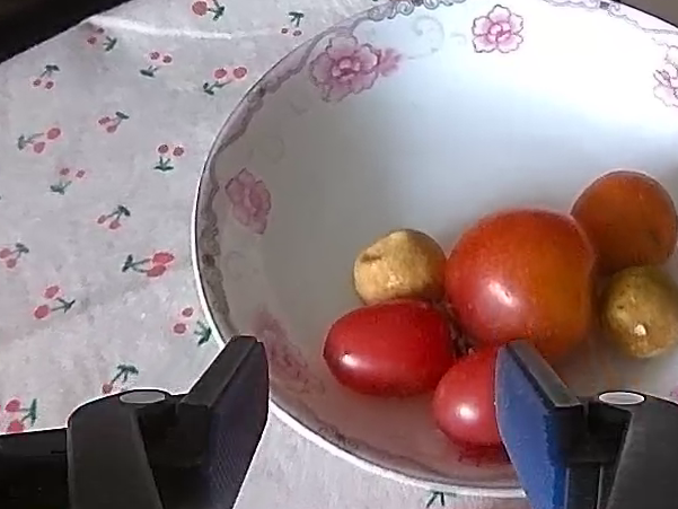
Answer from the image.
**If you trim the photo inward from its right edge, which gets cut off first, the red tomato @ x=392, y=348 or the large tomato @ x=524, y=266?
[A] the red tomato
[B] the large tomato**
B

**If I nudge the red tomato @ x=392, y=348 away from the large tomato @ x=524, y=266, which way does it travel in the photo, left or right?
[A] right
[B] left**
B

